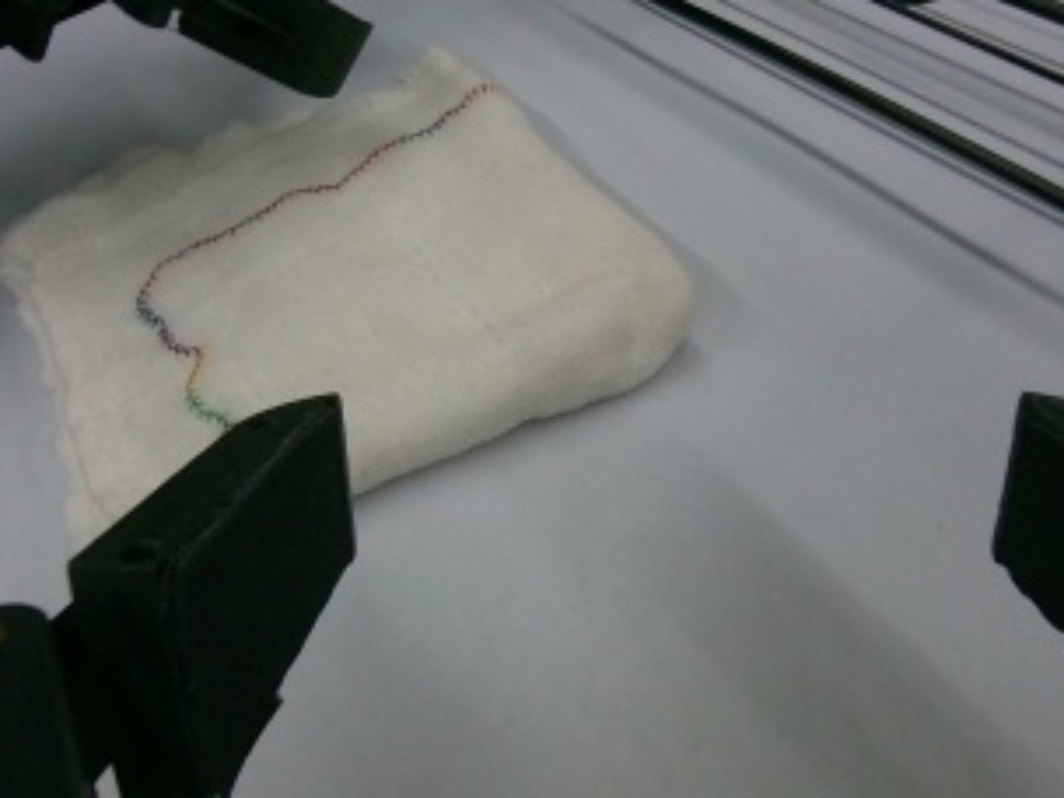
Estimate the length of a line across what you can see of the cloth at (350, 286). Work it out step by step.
Physical size ≈ 14.1 cm
Endpoints: (58, 389), (606, 197)
Size in the image = √((606 − 58)² + (389 − 197)²) = 581 px
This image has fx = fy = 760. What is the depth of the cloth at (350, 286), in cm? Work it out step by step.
Depth = focal length × physical size ÷ size in the image = 760 × 14.1 ÷ 581 = 18.4 cm
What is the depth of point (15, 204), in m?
0.25
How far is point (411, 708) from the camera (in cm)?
14.6
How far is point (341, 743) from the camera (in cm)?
14.4
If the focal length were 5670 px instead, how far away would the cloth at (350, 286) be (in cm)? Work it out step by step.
Depth = focal length × physical size ÷ size in the image = 5670 × 14.1 ÷ 581 = 137.6 cm
